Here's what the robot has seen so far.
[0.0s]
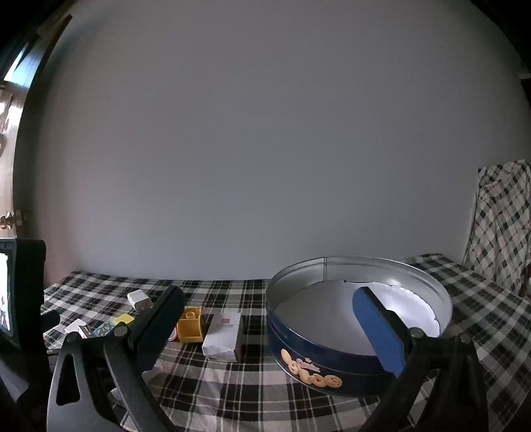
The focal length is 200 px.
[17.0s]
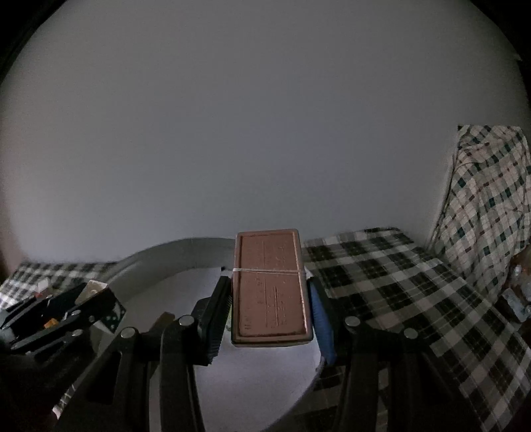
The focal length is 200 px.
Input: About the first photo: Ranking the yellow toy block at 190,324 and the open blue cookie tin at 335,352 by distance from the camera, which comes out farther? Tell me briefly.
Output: My answer is the yellow toy block.
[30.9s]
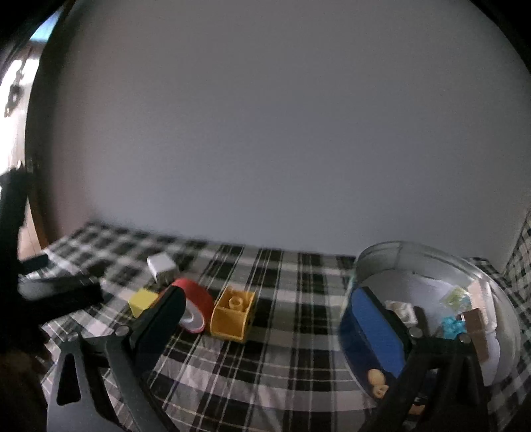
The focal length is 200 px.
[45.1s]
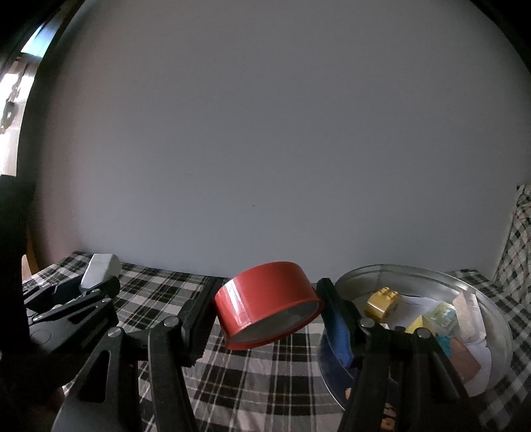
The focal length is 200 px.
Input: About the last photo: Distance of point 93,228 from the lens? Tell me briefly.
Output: Roughly 377 millimetres from the viewpoint.
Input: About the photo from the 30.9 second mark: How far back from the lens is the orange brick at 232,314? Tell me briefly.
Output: 163 millimetres or so.
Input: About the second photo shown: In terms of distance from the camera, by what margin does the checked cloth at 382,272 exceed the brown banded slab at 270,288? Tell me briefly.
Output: My estimate is 178 millimetres.
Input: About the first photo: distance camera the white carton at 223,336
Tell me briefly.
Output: I'd say 224 millimetres.
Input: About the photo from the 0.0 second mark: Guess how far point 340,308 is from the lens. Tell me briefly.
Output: 295 millimetres.
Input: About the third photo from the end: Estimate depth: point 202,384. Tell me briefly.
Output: Close to 136 millimetres.
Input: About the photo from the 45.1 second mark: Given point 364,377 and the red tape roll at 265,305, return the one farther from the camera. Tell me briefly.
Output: The red tape roll at 265,305 is further away.
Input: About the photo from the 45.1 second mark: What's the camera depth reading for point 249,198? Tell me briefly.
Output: 335 millimetres, roughly.
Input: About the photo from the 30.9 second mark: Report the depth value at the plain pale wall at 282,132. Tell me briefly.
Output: Maybe 276 millimetres.
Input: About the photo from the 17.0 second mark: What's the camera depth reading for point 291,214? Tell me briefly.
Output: 360 millimetres.
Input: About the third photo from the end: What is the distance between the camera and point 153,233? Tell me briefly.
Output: The depth is 333 millimetres.
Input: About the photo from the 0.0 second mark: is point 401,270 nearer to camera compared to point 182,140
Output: Yes.
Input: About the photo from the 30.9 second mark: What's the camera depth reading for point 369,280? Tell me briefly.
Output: Point 369,280 sits about 246 millimetres away.
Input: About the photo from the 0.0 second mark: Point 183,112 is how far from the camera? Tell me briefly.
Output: It's roughly 349 millimetres from the lens.
